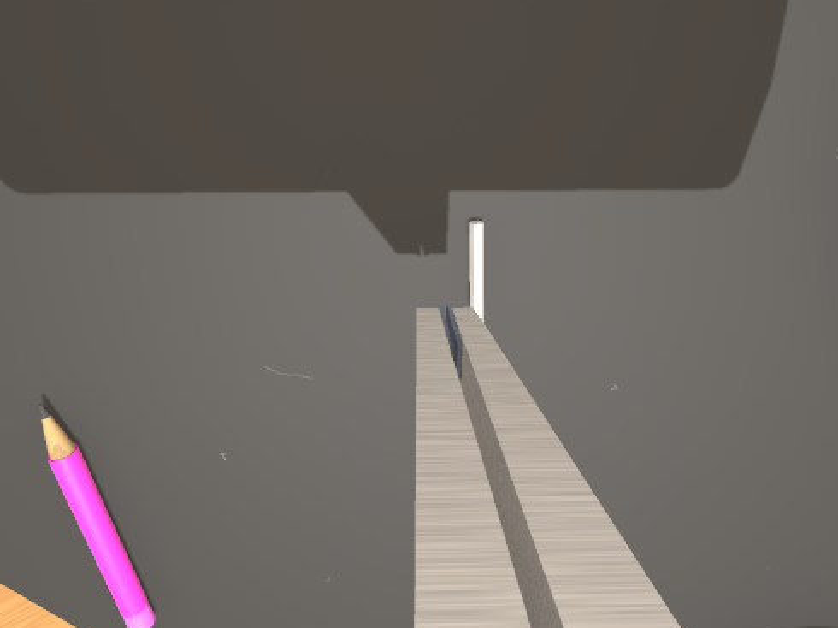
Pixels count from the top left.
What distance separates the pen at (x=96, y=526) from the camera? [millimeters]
207 mm

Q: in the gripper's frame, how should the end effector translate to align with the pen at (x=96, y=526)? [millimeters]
103 mm left and 82 mm down

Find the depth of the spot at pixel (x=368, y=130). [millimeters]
171 mm

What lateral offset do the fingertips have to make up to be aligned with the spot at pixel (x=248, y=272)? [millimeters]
51 mm left

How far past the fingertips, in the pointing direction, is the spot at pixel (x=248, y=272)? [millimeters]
34 mm

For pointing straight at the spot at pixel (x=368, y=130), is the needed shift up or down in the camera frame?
up

